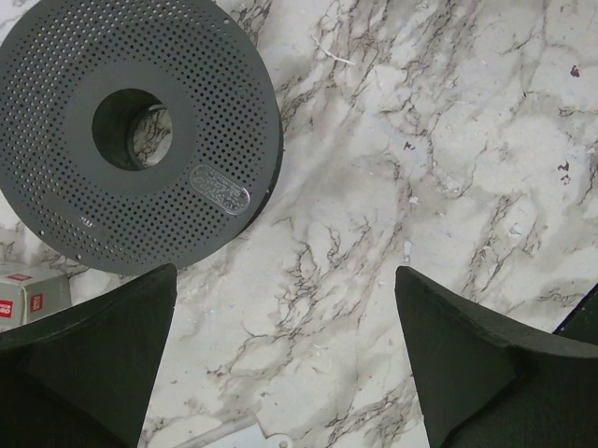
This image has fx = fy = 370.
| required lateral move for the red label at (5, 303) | left |
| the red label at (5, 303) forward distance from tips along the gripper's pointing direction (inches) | 1.9 |
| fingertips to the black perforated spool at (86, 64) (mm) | 209 |
